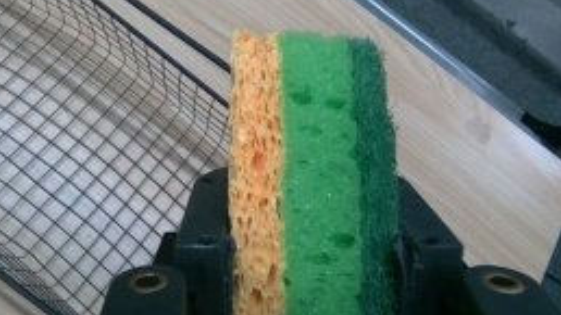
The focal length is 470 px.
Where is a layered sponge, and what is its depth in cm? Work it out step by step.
Location: (314, 144)
Edge pixels: (234, 233), (394, 235)
Apparent span = √((394 − 234)² + (235 − 233)²) = 160 px
Physical span ≈ 2.7 cm
Depth = focal length × physical span / apparent span = 470 × 2.7 / 160 = 7.9 cm
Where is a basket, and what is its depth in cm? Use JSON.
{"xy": [48, 168], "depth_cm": 31.2}
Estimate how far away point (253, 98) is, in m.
0.084
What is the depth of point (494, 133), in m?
0.407
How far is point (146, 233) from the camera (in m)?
0.312
